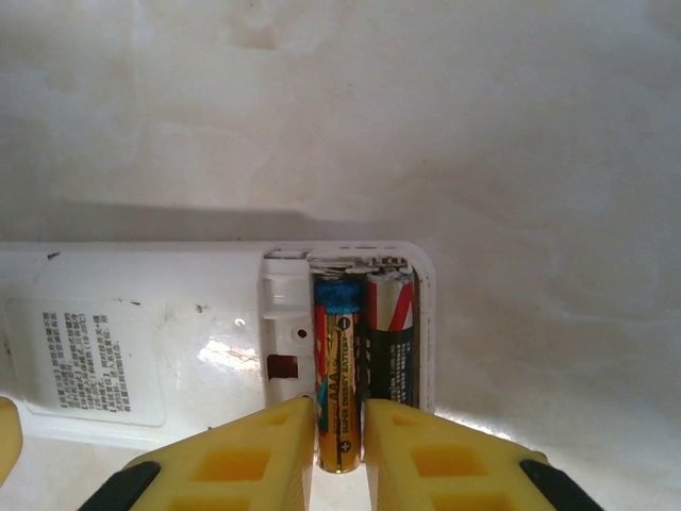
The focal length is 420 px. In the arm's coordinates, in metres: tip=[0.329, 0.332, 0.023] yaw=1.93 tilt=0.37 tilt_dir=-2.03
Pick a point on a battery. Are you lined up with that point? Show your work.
Battery: at (341, 367)
Spot straight below the gripper: (343, 418)
Offset right in the picture ≈ 0.001 m
Offset up in the picture ≈ 0.014 m
Picture right, in the arm's axes = (cos(yaw), sin(yaw)) = (cos(1.93), sin(1.93)) = (-0.352, 0.936)
Picture up, in the arm's axes = (-sin(yaw), cos(yaw)) = (-0.936, -0.352)
Move = offset right × picture right + offset up × picture up = 0.001 × (-0.352, 0.936) + 0.014 × (-0.936, -0.352) = (-0.013, -0.004) m
Target = tip + move = (0.329, 0.332) + (-0.013, -0.004) = (0.316, 0.328) m
Length of the move = √((-0.013)² + (-0.004)²) = 0.014 m
Lined up (within 0.02 m)? 0.014 < 0.02, so yes
